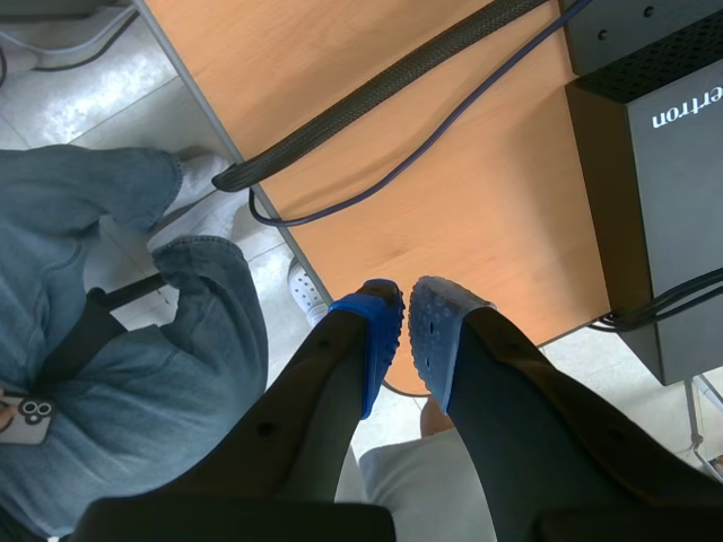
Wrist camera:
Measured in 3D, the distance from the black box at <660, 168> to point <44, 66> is 115 cm.
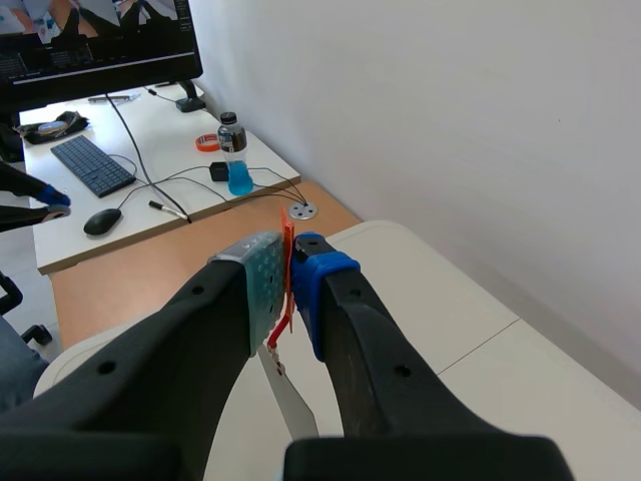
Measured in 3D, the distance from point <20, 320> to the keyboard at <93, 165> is 91 cm.
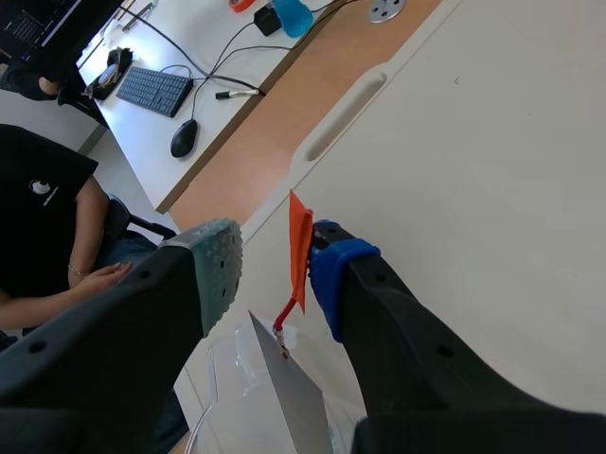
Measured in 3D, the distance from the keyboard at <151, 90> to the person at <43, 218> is 46 cm.
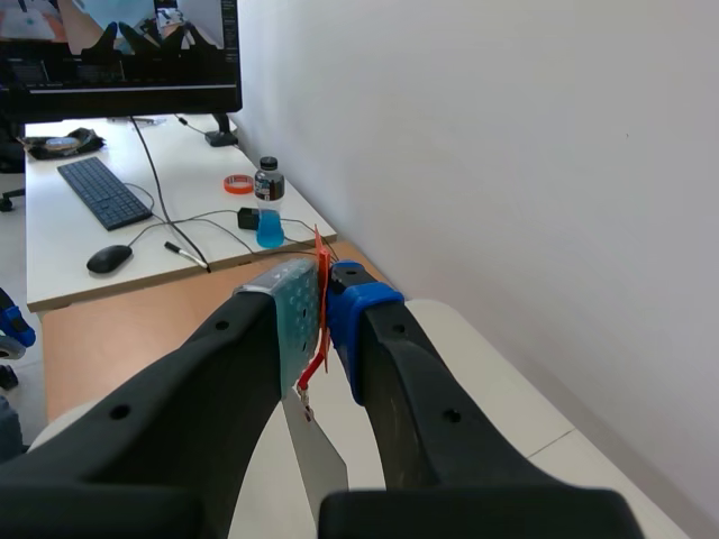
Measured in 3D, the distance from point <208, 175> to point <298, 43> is 47 cm.
